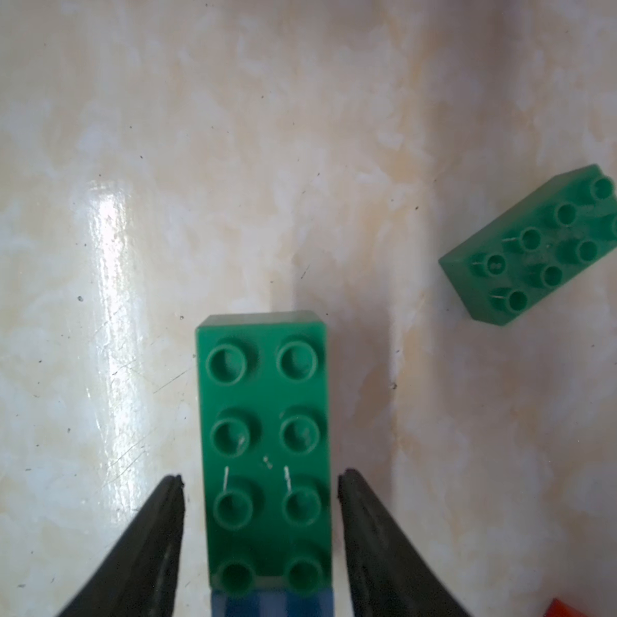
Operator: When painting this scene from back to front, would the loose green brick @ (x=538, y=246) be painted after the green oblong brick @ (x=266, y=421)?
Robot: no
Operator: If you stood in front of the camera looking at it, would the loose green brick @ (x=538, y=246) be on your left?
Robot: yes
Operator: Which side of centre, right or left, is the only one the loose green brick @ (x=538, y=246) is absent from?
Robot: left
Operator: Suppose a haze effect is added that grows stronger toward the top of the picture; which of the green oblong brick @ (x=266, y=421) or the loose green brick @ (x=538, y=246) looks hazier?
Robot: the loose green brick
